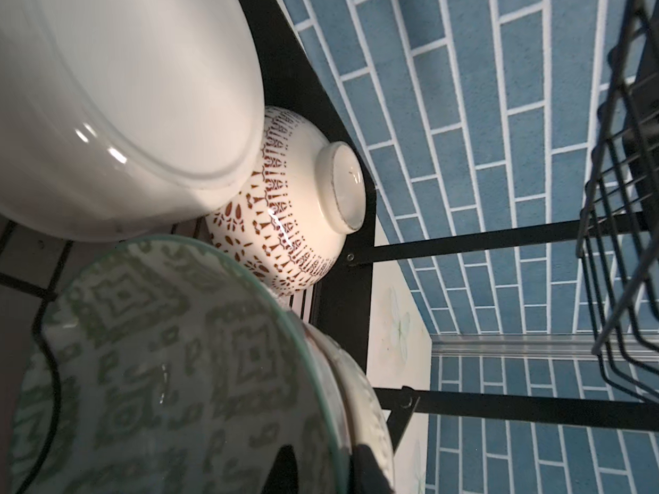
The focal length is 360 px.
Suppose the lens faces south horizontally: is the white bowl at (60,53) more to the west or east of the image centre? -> East.
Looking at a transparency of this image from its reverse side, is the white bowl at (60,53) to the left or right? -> Right.
